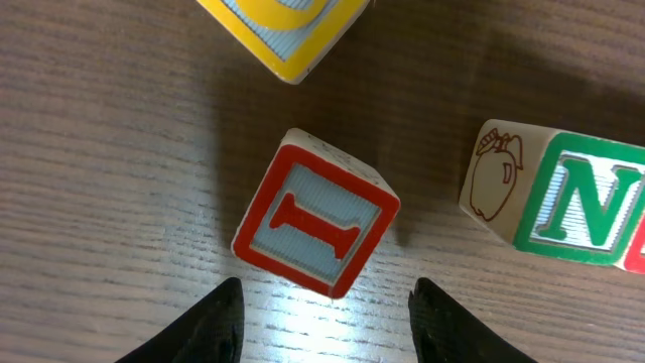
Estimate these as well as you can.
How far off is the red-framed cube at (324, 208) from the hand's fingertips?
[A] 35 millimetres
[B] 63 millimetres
[A] 35 millimetres
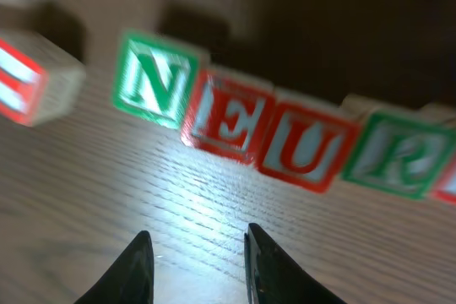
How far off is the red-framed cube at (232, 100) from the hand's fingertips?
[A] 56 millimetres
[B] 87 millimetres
[A] 56 millimetres
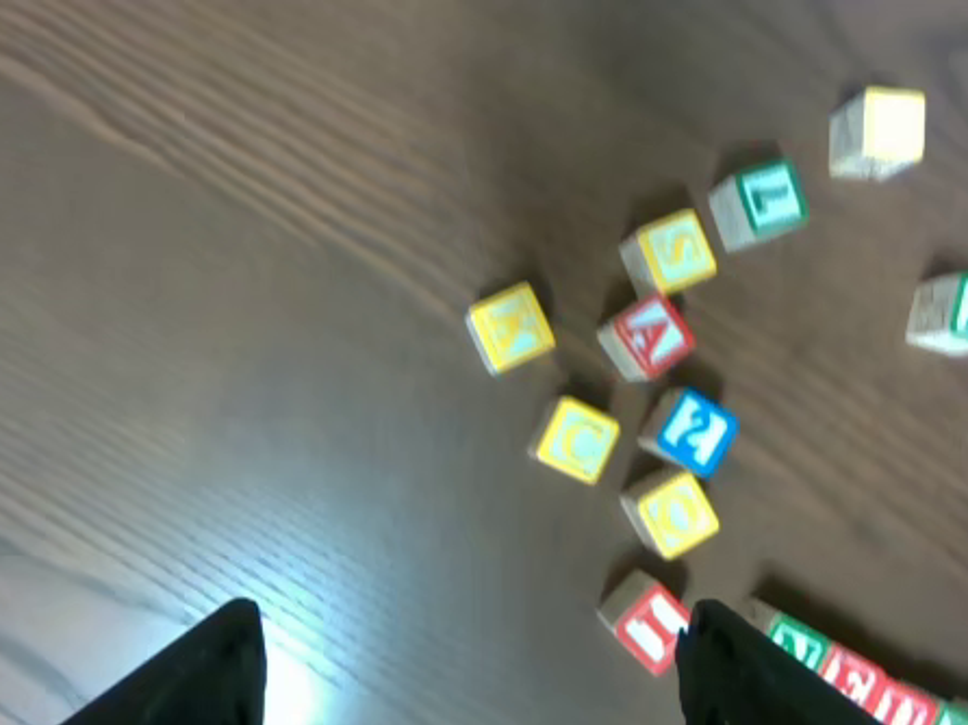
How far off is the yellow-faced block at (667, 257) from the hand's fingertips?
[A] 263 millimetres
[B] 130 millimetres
[A] 263 millimetres
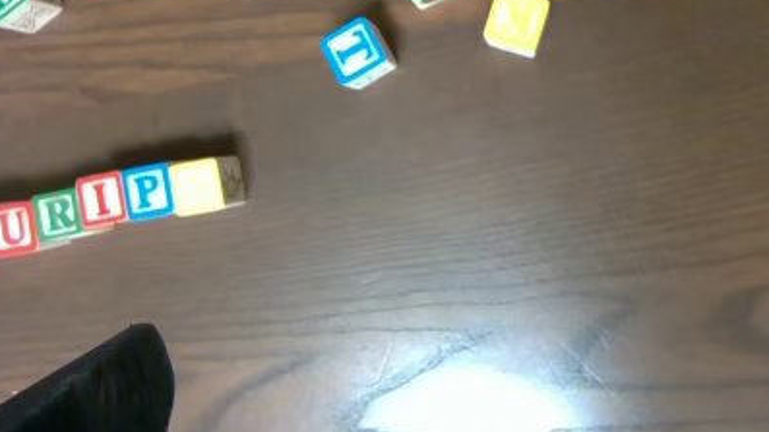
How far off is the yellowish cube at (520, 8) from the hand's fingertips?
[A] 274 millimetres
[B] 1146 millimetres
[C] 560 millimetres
[A] 274 millimetres
